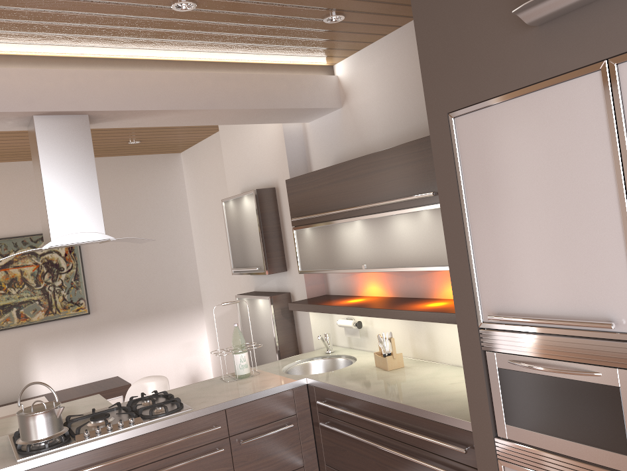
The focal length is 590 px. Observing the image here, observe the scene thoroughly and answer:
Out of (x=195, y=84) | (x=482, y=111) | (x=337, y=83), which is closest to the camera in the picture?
(x=482, y=111)

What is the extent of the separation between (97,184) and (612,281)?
2320 mm

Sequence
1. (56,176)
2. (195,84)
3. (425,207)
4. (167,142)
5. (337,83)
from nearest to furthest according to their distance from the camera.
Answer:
(425,207)
(56,176)
(195,84)
(337,83)
(167,142)

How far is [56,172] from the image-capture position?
2.82 meters

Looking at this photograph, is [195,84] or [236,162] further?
[236,162]

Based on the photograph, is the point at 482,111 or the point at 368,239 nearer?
the point at 482,111

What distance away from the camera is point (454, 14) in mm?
1979

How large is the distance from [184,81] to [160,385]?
2147 mm

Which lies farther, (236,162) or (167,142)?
(167,142)

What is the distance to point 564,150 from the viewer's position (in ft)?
5.58

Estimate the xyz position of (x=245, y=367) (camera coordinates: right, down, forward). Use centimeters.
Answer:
(-40, 77, 345)

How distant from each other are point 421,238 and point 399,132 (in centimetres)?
76

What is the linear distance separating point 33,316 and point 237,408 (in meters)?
3.09

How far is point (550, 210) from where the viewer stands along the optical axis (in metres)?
1.77

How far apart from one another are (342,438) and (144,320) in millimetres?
3340

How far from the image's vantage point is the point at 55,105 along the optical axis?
2.76 m

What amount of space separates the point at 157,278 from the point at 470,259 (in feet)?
14.4

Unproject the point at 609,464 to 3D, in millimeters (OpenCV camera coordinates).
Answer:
(861, 666, 1702)

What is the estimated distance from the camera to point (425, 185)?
8.59ft

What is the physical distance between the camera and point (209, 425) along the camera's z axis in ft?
9.72

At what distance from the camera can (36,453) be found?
8.55ft

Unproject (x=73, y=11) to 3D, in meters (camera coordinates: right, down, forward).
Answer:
(-0.95, -0.89, 2.34)

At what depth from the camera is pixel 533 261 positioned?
1844mm
